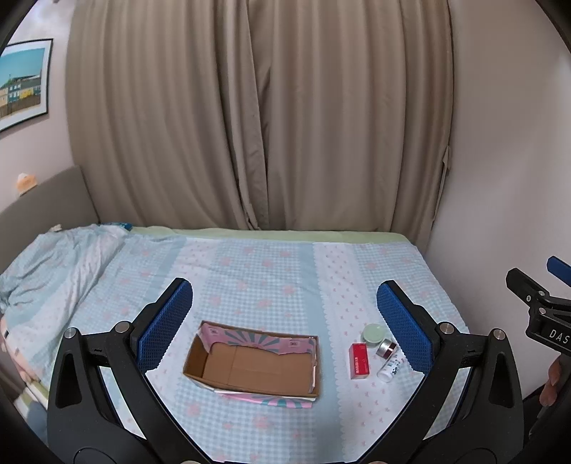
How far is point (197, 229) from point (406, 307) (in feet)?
3.636

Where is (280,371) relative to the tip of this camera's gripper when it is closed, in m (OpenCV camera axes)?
(-0.017, 0.350, 0.343)

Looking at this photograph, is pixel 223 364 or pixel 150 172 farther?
pixel 150 172

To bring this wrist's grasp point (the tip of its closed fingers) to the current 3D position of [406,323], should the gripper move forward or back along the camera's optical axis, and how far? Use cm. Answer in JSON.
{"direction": "back", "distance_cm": 5.4}

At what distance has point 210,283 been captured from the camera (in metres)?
0.745

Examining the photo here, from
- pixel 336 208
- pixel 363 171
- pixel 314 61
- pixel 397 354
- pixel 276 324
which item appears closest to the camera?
pixel 397 354

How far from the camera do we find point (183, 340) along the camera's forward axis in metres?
0.528

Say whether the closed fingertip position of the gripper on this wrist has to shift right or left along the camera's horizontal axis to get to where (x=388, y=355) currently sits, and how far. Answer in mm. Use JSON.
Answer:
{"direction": "right", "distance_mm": 270}

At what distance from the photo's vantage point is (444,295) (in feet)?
2.174

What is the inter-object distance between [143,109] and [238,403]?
3.917 ft

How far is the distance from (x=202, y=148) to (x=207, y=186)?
0.174 metres

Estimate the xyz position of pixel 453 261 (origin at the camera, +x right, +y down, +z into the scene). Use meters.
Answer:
(0.755, 0.182, 0.786)

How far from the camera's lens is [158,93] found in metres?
0.750

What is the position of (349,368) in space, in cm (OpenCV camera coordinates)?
(16.7, 38.9, 47.4)

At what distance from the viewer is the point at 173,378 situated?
413 mm

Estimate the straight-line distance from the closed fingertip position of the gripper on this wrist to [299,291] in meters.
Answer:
0.639

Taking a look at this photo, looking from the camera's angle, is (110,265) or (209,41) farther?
(110,265)

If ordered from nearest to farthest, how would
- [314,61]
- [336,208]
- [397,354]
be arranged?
[397,354] → [314,61] → [336,208]

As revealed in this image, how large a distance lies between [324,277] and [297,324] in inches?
9.30

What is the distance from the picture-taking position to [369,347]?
52.5 centimetres

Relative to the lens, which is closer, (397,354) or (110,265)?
(397,354)

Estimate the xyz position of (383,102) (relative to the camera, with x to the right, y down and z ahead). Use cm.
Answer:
(39.3, -48.1, 74.7)

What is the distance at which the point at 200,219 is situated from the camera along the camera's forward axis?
3.392ft

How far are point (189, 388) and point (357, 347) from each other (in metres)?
0.447

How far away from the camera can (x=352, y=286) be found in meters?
0.751

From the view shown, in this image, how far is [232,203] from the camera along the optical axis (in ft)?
3.245

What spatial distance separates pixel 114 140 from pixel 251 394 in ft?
4.094
